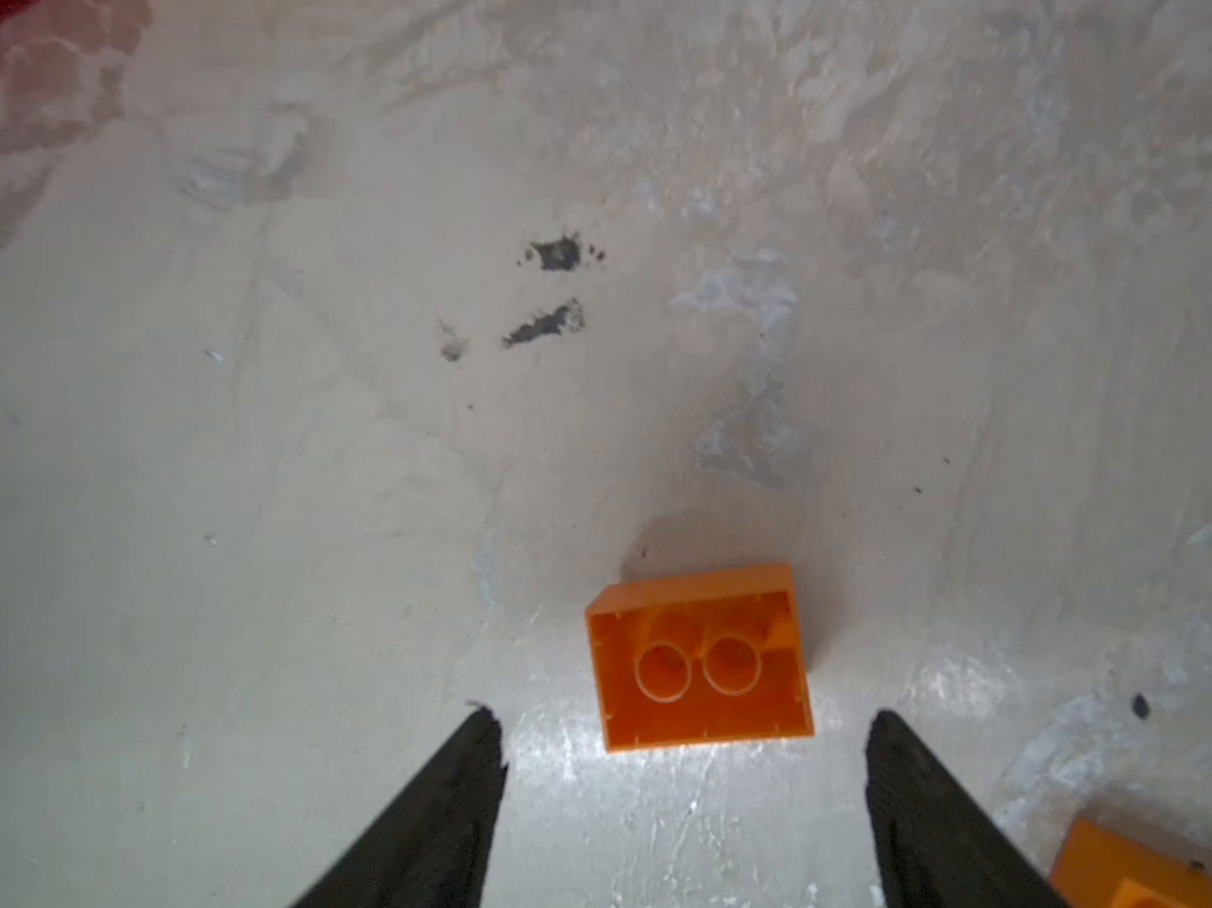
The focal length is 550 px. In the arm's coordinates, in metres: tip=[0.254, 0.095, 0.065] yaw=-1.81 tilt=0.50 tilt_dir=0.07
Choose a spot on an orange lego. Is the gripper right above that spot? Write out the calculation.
Orange lego: pixel (695, 641)
Spot straight below the gripper: (709, 683)
Gap right in the picture ≈ -0.004 m
Gap up in the picture ≈ 0.008 m
Picture right, in the arm's axes = (cos(yaw), sin(yaw)) = (cos(-1.81), sin(-1.81)) = (-0.237, -0.972)
Picture up, in the arm's axes = (-sin(yaw), cos(yaw)) = (0.972, -0.237)
Move = gap right * picture right + gap up * picture up = -0.004 * (-0.237, -0.972) + 0.008 * (0.972, -0.237) = (0.009, 0.002) m
Target = tip + move = (0.254, 0.095) + (0.009, 0.002) = (0.263, 0.097) m
Distance to move = sqrt(0.009^2 + 0.002^2) = 0.009 m
Lined up (within 0.02 m)? 0.009 < 0.02, so yes
